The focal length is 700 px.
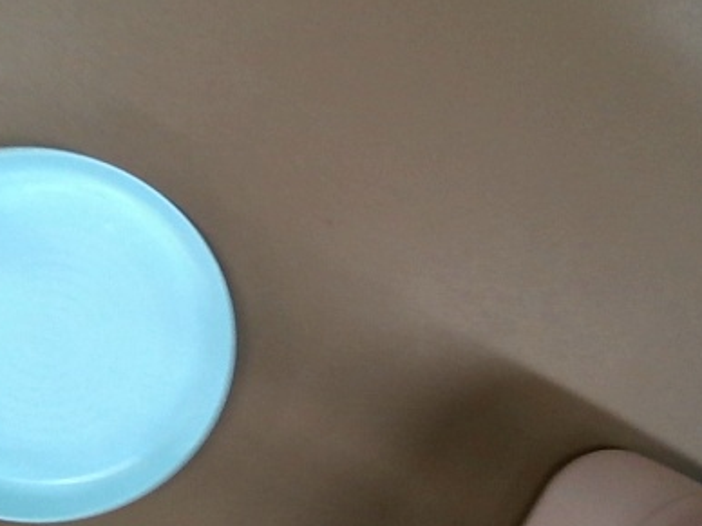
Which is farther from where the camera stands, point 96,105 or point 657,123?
point 657,123

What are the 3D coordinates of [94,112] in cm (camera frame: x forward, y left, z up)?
(34.5, 12.6, 7.4)

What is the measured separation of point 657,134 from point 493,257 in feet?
0.41

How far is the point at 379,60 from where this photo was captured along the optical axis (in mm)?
378

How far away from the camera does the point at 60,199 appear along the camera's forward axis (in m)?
0.34

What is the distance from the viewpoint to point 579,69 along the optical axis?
16.03 inches

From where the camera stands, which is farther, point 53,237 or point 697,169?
point 697,169

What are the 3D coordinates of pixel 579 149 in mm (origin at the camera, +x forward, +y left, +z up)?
(413, -132, 65)

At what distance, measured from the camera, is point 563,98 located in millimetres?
407

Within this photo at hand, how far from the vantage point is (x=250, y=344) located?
1.240ft

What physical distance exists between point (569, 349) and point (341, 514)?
16.9cm

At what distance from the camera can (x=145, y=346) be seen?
35.9 cm

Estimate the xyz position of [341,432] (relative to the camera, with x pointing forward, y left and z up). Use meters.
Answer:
(0.397, 0.006, -0.098)

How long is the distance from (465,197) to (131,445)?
22.7cm

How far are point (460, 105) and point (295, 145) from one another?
0.09 m

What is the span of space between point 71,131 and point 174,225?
0.07 m

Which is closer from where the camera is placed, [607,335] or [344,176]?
[344,176]

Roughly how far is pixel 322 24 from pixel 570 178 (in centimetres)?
16.6

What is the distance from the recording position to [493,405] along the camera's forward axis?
1.373ft

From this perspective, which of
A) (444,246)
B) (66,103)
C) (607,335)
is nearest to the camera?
(66,103)

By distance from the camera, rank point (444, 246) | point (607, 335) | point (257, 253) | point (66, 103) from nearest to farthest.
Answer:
point (66, 103), point (257, 253), point (444, 246), point (607, 335)

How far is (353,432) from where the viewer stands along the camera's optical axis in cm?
39.9

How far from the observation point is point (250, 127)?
1.198 feet
